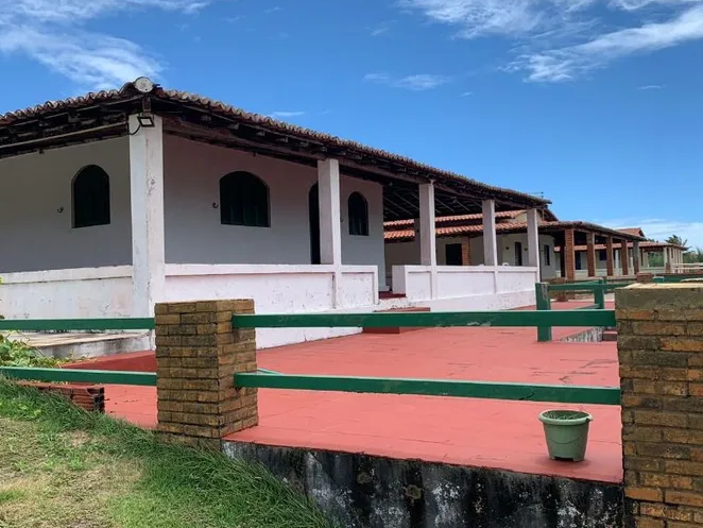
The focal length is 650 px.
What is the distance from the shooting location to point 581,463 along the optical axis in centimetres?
325

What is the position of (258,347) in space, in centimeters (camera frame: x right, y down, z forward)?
(-133, 120, 936)

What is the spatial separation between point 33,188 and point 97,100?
4909 mm

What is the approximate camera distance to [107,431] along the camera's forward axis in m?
4.52

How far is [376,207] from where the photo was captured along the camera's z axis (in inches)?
616

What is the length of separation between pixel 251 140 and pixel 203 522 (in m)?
6.94

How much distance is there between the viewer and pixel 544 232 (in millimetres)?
29446

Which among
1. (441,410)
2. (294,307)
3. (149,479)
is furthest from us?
(294,307)

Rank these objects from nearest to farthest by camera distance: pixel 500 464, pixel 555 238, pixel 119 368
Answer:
pixel 500 464 < pixel 119 368 < pixel 555 238

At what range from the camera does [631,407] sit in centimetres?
287

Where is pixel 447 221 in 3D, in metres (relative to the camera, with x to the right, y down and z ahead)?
(4.11, -1.82, 27.58)

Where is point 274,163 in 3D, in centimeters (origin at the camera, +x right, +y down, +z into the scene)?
(-147, -193, 1246)

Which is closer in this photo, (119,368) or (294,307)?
(119,368)

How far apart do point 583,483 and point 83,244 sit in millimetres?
10088

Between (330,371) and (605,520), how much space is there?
4488 millimetres

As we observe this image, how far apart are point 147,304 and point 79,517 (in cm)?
462

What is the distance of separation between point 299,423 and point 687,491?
2548 millimetres

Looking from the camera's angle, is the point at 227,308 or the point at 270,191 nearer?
the point at 227,308

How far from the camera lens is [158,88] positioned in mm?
7521

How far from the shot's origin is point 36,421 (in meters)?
4.75

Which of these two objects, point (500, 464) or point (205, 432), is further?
point (205, 432)

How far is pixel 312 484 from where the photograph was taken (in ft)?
12.4

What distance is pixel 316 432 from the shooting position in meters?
4.21
